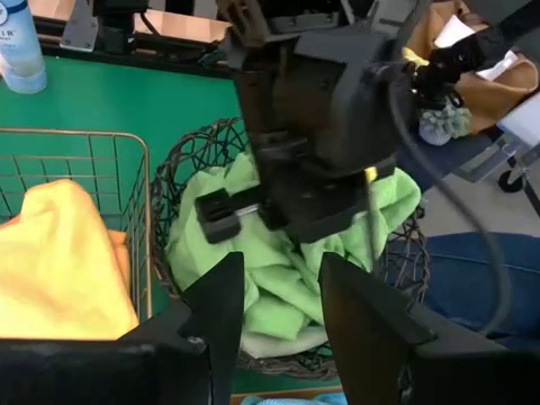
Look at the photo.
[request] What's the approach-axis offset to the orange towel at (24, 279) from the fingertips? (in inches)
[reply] 6.7 in
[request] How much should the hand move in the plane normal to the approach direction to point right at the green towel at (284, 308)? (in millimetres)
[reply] right 29 mm; down 137 mm
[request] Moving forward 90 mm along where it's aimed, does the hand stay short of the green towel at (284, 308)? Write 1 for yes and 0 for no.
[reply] 1
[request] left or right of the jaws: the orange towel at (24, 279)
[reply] left
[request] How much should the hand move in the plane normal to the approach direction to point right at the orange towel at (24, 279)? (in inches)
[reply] left 7.6 in; down 4.2 in
